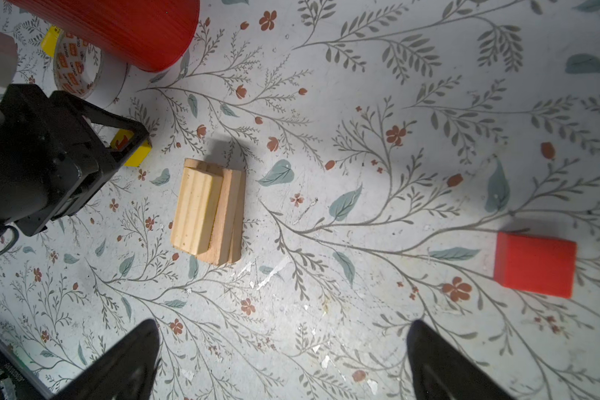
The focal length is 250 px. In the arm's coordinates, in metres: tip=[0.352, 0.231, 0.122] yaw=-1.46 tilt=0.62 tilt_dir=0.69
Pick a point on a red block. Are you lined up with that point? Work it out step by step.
Red block: pixel (533, 260)
Going straight down, the gripper lands at: (332, 264)
Offset right in the image ≈ 0.116 m
Offset up in the image ≈ 0.015 m
Image right, in the arm's axes = (cos(yaw), sin(yaw)) = (cos(-1.46), sin(-1.46)) = (0.111, -0.994)
Image up, in the arm's axes = (-sin(yaw), cos(yaw)) = (0.994, 0.111)
Move = offset right · image right + offset up · image up = 0.116 · (0.111, -0.994) + 0.015 · (0.994, 0.111) = (0.028, -0.114) m
New position = tip + move = (0.352, 0.231) + (0.028, -0.114) = (0.380, 0.117) m
Length of the move = √(0.028² + (-0.114)²) = 0.117 m
Lined up (within 0.02 m)? 0.117 ≥ 0.02, so no
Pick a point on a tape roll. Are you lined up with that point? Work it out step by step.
Tape roll: pixel (76, 66)
Going straight down, the gripper lands at: (332, 264)
Offset right in the image ≈ -0.308 m
Offset up in the image ≈ 0.203 m
Image right, in the arm's axes = (cos(yaw), sin(yaw)) = (cos(-1.46), sin(-1.46)) = (0.111, -0.994)
Image up, in the arm's axes = (-sin(yaw), cos(yaw)) = (0.994, 0.111)
Move = offset right · image right + offset up · image up = -0.308 · (0.111, -0.994) + 0.203 · (0.994, 0.111) = (0.168, 0.329) m
New position = tip + move = (0.352, 0.231) + (0.168, 0.329) = (0.520, 0.560) m
Length of the move = √(0.168² + 0.329²) = 0.369 m
Lined up (within 0.02 m)? 0.369 ≥ 0.02, so no
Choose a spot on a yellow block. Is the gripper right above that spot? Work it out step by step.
Yellow block: pixel (200, 187)
Going straight down, the gripper lands at: (332, 264)
Offset right in the image ≈ -0.092 m
Offset up in the image ≈ 0.058 m
Image right, in the arm's axes = (cos(yaw), sin(yaw)) = (cos(-1.46), sin(-1.46)) = (0.111, -0.994)
Image up, in the arm's axes = (-sin(yaw), cos(yaw)) = (0.994, 0.111)
Move = offset right · image right + offset up · image up = -0.092 · (0.111, -0.994) + 0.058 · (0.994, 0.111) = (0.047, 0.098) m
New position = tip + move = (0.352, 0.231) + (0.047, 0.098) = (0.399, 0.329) m
Length of the move = √(0.047² + 0.098²) = 0.109 m
Lined up (within 0.02 m)? 0.109 ≥ 0.02, so no
